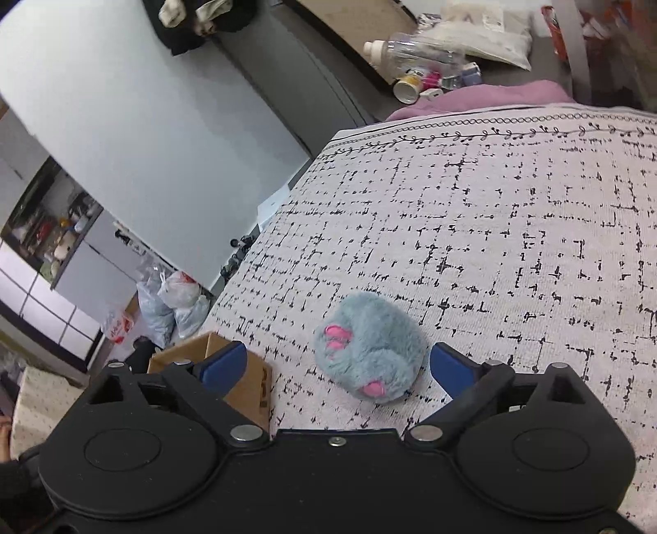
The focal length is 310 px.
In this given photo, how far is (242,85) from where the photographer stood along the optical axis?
1.304 meters

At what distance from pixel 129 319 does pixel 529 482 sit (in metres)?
2.606

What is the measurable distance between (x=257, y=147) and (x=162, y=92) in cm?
58.0

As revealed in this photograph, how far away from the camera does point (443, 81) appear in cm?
55.7

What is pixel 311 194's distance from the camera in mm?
516

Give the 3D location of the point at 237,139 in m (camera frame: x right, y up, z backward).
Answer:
(-0.494, 0.648, -1.365)

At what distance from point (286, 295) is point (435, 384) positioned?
0.245 m

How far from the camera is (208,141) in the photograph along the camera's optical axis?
1273 millimetres

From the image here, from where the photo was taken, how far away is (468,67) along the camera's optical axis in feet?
1.674

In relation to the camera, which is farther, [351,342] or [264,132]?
[264,132]

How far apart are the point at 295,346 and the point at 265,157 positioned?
4.479ft

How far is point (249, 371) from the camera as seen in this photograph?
0.311 meters

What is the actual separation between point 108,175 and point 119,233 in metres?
0.428

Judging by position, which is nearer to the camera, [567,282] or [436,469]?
[436,469]

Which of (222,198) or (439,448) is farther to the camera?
(222,198)

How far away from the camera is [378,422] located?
0.770 ft

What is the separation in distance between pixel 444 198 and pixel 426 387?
8.68 inches

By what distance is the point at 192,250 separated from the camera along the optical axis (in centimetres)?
133.3

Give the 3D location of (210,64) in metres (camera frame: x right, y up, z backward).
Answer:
(-0.618, 1.007, -1.155)

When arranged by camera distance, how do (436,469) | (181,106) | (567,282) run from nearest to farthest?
(436,469) < (567,282) < (181,106)

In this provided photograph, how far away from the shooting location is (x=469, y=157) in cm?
35.3

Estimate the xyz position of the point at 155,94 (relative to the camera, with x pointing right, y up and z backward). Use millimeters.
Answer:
(-820, 794, -1032)

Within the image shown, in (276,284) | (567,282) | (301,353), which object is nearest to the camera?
(567,282)
